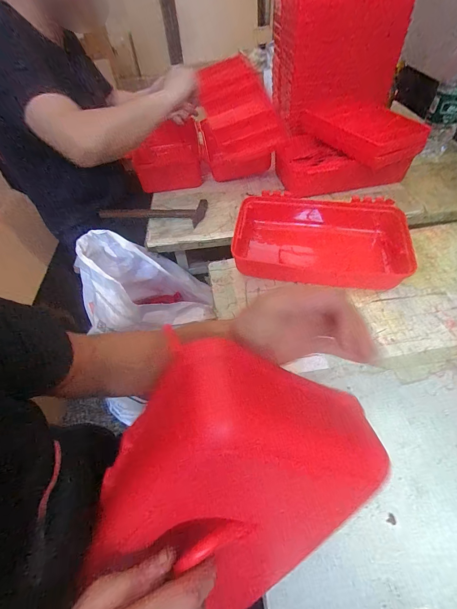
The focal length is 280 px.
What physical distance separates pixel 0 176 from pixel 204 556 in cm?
130.9

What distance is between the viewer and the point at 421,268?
616 mm

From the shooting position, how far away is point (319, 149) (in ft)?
2.678

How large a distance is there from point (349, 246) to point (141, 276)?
61.6 cm

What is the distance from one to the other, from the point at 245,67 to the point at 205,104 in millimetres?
148

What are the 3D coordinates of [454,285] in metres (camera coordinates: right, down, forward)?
(0.470, -0.041, 0.582)

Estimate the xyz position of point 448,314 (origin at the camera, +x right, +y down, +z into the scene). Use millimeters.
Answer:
(424, 19, 539)

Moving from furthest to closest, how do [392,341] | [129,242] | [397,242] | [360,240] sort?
[129,242], [360,240], [397,242], [392,341]

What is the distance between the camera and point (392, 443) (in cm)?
40.2

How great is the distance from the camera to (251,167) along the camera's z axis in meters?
0.824

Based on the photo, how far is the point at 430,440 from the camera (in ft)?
1.328

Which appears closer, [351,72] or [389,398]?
[389,398]

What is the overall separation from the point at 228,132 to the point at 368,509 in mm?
857

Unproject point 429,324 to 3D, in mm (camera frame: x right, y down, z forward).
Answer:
(379, 38, 526)

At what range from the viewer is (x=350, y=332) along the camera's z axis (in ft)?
0.720

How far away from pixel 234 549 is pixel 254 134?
0.844m

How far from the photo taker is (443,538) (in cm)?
33.8

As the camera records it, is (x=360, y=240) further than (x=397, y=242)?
Yes

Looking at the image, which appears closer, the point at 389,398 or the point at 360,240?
the point at 389,398

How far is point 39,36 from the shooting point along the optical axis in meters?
0.695

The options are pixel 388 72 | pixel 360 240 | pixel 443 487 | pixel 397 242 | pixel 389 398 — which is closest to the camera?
pixel 443 487

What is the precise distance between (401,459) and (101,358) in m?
0.426

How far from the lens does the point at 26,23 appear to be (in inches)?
26.96
